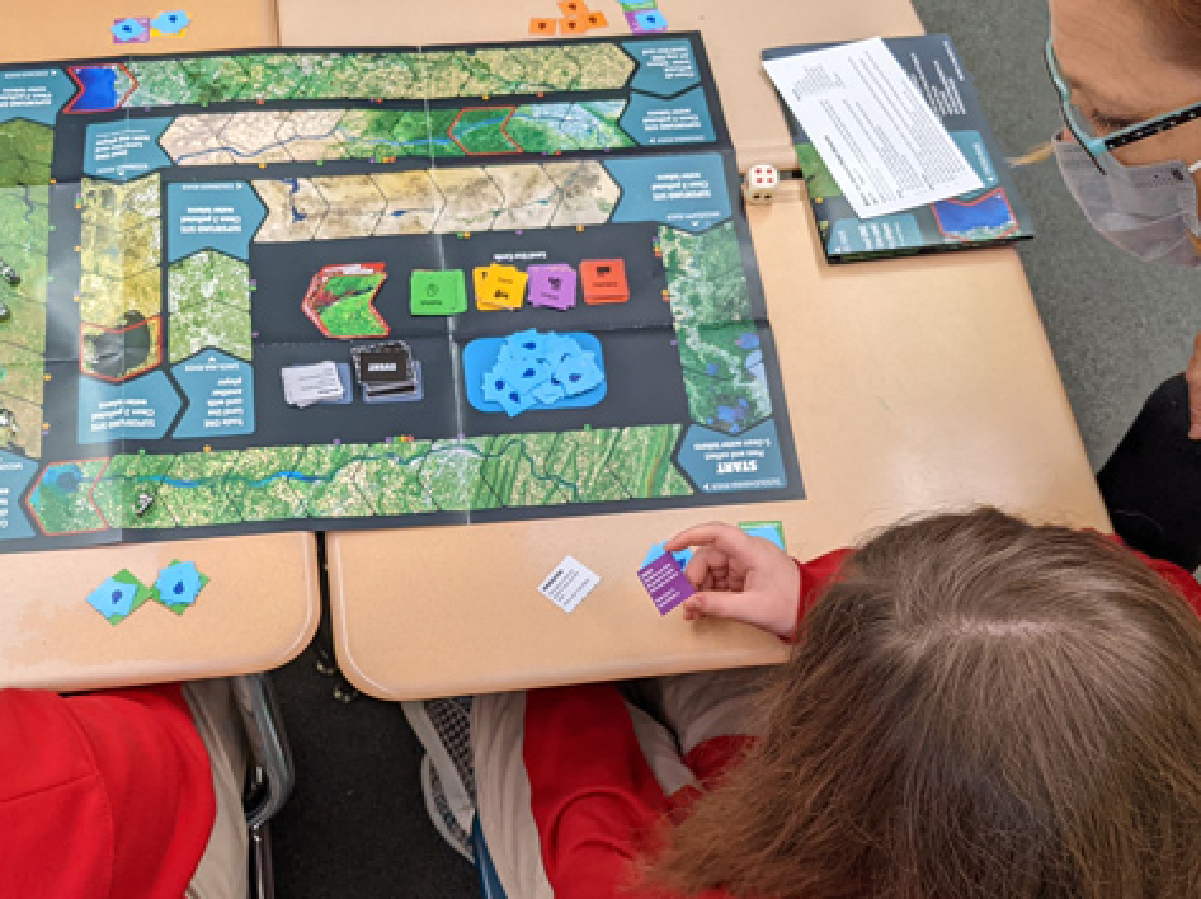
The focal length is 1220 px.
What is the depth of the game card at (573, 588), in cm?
119.5
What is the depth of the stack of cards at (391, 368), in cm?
127.9
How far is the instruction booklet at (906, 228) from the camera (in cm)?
145.4
